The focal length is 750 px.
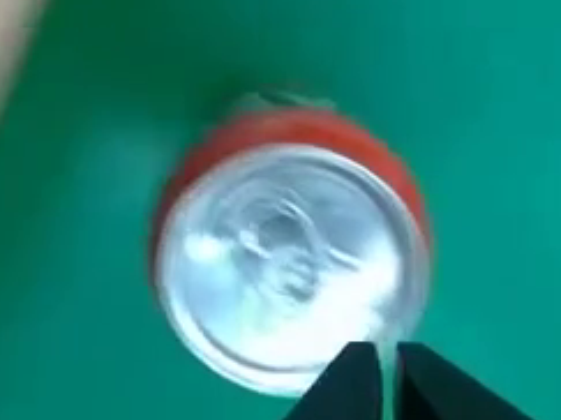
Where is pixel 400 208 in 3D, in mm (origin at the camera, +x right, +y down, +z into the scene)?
(26, 0, 159)

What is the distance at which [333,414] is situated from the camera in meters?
0.079

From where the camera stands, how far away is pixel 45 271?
0.287 m

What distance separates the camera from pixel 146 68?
0.886 feet

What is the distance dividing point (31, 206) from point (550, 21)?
200 millimetres

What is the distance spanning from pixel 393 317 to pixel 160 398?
6.44 inches

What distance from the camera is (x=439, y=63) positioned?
27.1 centimetres

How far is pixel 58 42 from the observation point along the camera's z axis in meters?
0.268

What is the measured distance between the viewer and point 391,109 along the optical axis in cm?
27.5

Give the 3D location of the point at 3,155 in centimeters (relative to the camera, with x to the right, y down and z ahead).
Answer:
(-9.9, -1.9, 27.7)

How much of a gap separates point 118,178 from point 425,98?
0.380ft

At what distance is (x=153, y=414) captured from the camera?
30.3 centimetres

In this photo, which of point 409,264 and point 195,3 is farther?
point 195,3

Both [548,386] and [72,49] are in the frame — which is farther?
[548,386]

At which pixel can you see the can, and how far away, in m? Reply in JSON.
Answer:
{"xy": [285, 275], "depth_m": 0.162}

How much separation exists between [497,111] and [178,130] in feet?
0.383

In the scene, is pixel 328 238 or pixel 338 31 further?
pixel 338 31

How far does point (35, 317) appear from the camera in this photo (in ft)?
0.956
